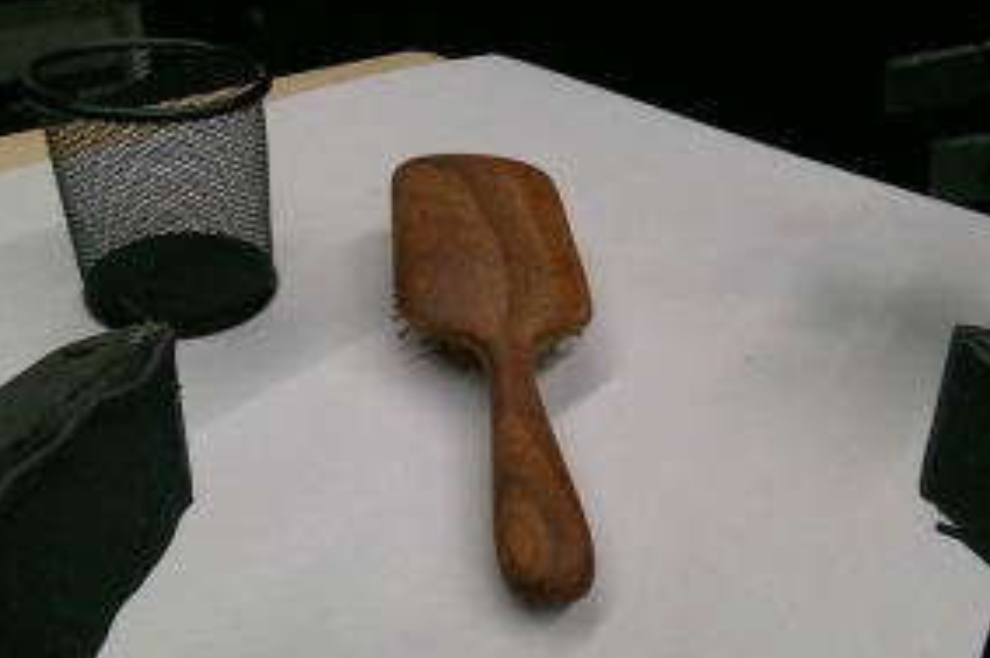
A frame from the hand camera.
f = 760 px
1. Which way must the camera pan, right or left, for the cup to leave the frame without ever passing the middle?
right
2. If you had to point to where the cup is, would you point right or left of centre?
left
